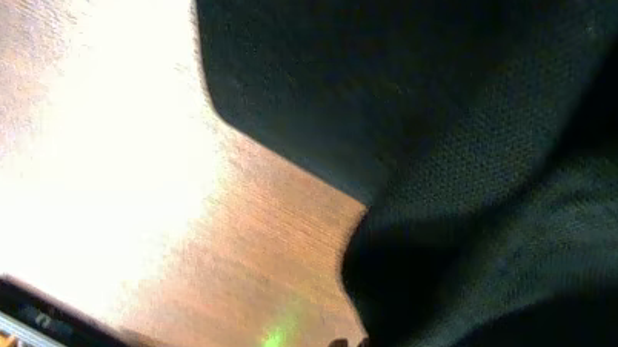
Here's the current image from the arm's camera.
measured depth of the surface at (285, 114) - 12.2 cm
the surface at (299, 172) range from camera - 13.5 cm
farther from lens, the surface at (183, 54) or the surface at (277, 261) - the surface at (277, 261)
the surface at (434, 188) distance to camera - 10.6 cm
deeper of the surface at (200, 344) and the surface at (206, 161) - the surface at (200, 344)
